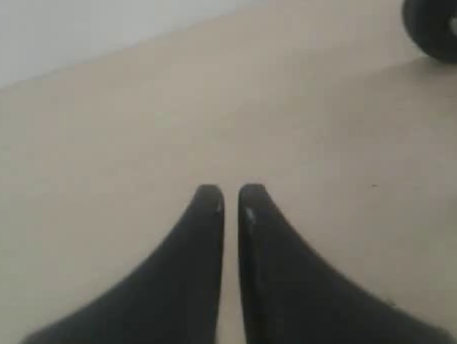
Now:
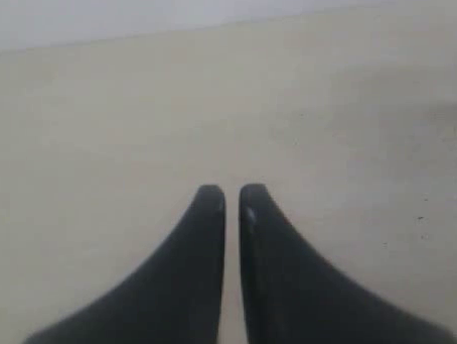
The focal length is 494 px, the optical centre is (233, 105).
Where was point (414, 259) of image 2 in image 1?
[372, 230]
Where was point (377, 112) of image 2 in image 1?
[315, 94]
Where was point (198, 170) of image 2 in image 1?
[152, 192]
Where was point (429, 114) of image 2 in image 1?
[363, 85]
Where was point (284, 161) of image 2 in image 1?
[235, 163]
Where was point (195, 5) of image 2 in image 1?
[121, 26]
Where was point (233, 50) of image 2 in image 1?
[167, 64]
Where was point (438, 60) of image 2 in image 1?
[363, 31]
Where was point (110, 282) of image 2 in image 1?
hidden
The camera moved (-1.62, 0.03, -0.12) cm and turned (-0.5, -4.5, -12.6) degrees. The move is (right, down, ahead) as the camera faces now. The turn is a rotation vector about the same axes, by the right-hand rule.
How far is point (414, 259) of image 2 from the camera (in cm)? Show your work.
Same point in image 1: (372, 230)
Lens distortion: small
Corrected for the turn = (372, 230) rotated by (0.5, 4.5, 12.6) degrees = (383, 260)
Disparity in x = 383 − 414 = -31 px
Pixels from centre = 383 − 233 = 150 px
Depth = (focal length × move right − pixels from centre × move ahead) / disparity = (494 × (-1.62) − 150 × (-0.12)) / (-31) = (-800.28 − (-18)) / (-31) = -782.28 / (-31) = 25.2 cm
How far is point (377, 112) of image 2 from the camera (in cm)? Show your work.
Same point in image 1: (315, 94)
Lens distortion: small
Corrected for the turn = (315, 94) rotated by (0.5, 4.5, 12.6) degrees = (356, 112)
Disparity in x = 356 − 377 = -21 px
Pixels from centre = 356 − 233 = 123 px
Depth = (focal length × move right − pixels from centre × move ahead) / disparity = (494 × (-1.62) − 123 × (-0.12)) / (-21) = (-800.28 − (-14.76)) / (-21) = -785.52 / (-21) = 37.4 cm
